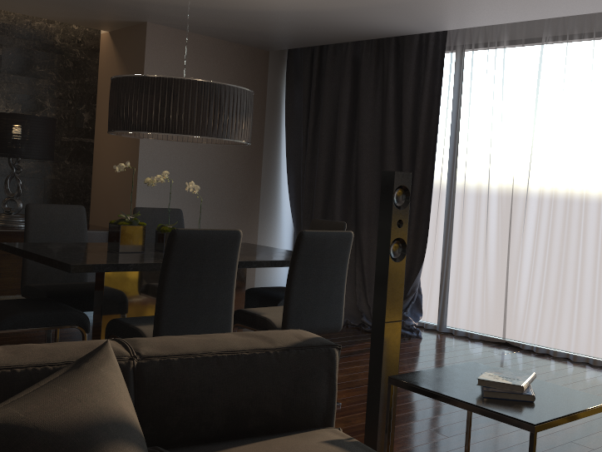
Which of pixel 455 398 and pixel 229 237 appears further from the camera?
pixel 229 237

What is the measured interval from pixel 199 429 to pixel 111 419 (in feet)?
1.30

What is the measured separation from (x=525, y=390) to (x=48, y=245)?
298cm

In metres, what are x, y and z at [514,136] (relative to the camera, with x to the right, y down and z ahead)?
(1.72, -0.72, 5.72)

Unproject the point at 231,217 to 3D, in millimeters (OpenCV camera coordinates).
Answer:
(-657, -82, 7189)

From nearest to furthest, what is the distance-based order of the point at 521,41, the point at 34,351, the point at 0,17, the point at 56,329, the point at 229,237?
1. the point at 34,351
2. the point at 229,237
3. the point at 56,329
4. the point at 521,41
5. the point at 0,17

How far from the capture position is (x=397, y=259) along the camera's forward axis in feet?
9.26

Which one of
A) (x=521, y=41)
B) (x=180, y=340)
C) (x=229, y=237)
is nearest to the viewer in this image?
(x=180, y=340)

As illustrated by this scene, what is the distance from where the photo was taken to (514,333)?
572 cm

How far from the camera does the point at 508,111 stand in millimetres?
5793

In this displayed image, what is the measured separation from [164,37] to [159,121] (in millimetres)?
2835

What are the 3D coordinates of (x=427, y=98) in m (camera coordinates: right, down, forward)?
(1.08, -1.09, 6.13)

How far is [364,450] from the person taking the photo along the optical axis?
7.20 feet

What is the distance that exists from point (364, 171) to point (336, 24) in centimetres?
142

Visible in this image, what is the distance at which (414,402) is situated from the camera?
4.16m

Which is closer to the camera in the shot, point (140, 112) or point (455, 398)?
point (455, 398)

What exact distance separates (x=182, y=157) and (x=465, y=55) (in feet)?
8.80

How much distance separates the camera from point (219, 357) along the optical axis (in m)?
2.34

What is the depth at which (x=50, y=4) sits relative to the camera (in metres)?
6.10

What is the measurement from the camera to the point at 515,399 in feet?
7.37

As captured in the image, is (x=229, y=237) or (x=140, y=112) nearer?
(x=229, y=237)

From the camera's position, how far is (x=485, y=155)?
5.93m

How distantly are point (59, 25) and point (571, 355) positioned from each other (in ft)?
17.5
